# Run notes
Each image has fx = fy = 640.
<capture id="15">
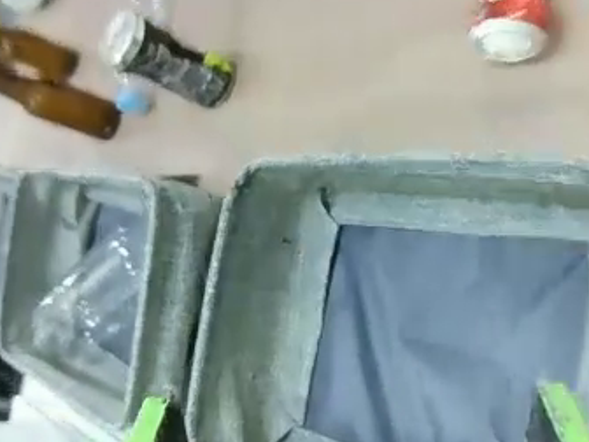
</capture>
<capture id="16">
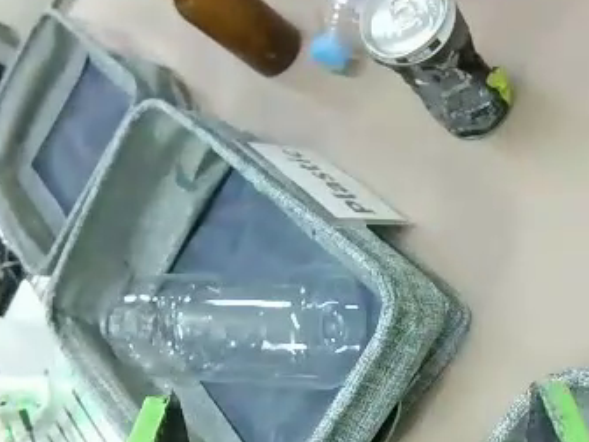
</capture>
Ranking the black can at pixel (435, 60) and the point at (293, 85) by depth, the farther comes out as the point at (293, 85).
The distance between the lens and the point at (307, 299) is 45.6 cm.
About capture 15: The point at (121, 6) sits 86.5 cm from the camera.
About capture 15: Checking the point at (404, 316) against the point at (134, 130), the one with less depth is the point at (404, 316).
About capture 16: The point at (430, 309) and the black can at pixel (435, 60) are 14.2 cm apart.
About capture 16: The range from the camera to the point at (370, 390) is 34.6 cm.
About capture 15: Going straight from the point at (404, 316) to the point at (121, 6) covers 66.3 cm.
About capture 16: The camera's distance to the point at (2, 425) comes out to 80.7 cm.
